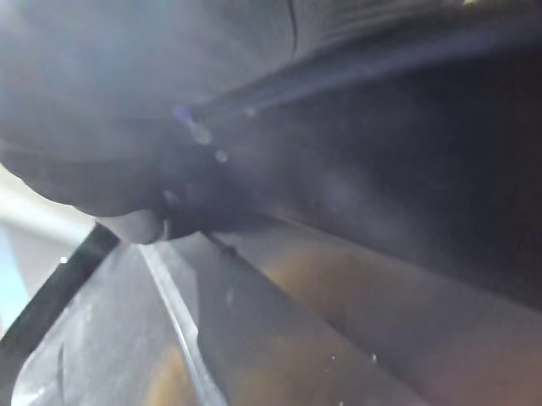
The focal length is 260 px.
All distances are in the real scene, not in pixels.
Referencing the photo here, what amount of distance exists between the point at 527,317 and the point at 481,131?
54 mm

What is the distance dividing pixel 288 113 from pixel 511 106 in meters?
0.056

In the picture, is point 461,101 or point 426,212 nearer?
point 461,101

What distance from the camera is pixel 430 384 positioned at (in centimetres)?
7.1

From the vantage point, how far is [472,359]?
0.236 ft

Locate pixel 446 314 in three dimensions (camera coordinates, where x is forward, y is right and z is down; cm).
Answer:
(8.1, 5.8, 3.2)

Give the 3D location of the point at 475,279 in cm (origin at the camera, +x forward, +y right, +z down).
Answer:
(7.9, 6.6, 2.0)

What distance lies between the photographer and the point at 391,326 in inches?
3.35

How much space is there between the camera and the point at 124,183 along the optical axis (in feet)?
0.248

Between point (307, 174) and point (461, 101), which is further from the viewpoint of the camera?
point (307, 174)

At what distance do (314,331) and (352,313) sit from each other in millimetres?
17

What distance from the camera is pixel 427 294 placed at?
8.6 centimetres

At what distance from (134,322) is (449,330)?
0.133 meters

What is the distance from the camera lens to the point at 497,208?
0.202 feet

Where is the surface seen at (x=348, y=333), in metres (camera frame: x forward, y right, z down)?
(0.092, 0.030, 0.043)

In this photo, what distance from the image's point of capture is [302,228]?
0.387 ft

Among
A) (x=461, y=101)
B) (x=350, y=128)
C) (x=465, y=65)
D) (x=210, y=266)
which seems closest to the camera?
(x=465, y=65)

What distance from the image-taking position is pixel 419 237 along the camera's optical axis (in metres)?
0.085

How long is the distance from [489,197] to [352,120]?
4.0cm

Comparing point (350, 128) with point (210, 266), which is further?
point (210, 266)

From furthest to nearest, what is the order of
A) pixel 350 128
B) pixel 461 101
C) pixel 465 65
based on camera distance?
pixel 350 128 > pixel 461 101 > pixel 465 65

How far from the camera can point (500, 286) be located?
0.073 metres

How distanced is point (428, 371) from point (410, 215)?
0.046 meters
